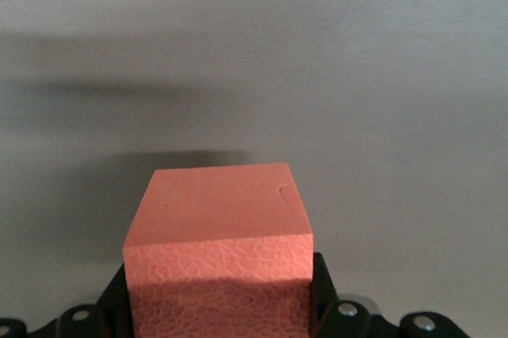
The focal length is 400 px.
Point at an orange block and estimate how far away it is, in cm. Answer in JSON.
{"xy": [219, 248], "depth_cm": 11.8}
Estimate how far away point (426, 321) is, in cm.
10.4
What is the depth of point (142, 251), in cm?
11.6
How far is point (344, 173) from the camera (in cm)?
24.7
